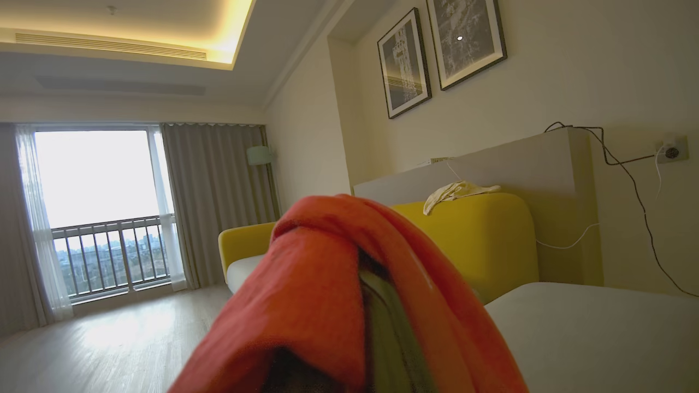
Query: How far away does the surface at (538, 116) sit from the point where this was shot? Answer in feet. A rough figure will do.
Result: 4
Query: What's the camera's distance to the surface at (373, 161)? Answer in feet. A rough figure will do.
Result: 8
Query: Which one is farther, camera-wise: the surface at (232, 40) or the surface at (138, 179)?
Result: surface at (138, 179)
Query: How far away does the surface at (131, 125) sit from the point where this was shot? Answer in feet. A rough figure will do.
Result: 10
Query: Who's farther from the camera here, the surface at (617, 317) or the surface at (53, 284)?
Result: surface at (53, 284)
Query: Please give distance of the surface at (138, 179) from the surface at (53, 284). Answer in feet. A rough figure will do.
Result: 4
